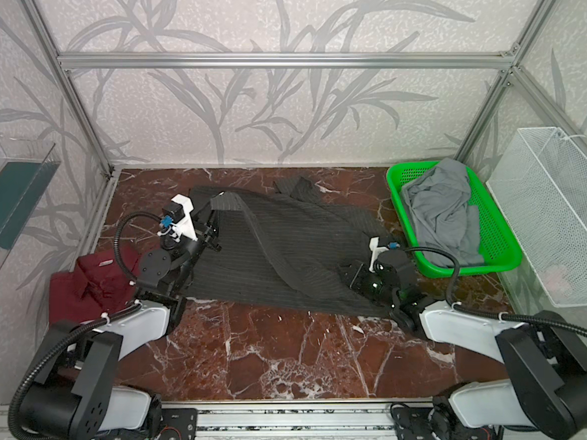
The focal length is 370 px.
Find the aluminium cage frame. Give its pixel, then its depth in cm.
(65, 64), 96.5 cm
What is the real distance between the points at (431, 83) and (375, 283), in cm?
63.0
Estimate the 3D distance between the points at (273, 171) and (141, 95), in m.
0.477
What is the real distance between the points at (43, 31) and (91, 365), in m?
0.825
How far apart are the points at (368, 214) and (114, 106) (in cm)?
83.4
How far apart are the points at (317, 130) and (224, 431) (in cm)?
86.2
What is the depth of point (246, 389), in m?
0.807
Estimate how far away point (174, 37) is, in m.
0.947
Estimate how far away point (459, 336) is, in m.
0.584
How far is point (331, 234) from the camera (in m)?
1.063
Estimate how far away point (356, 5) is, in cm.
88.8
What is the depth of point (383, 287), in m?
0.740
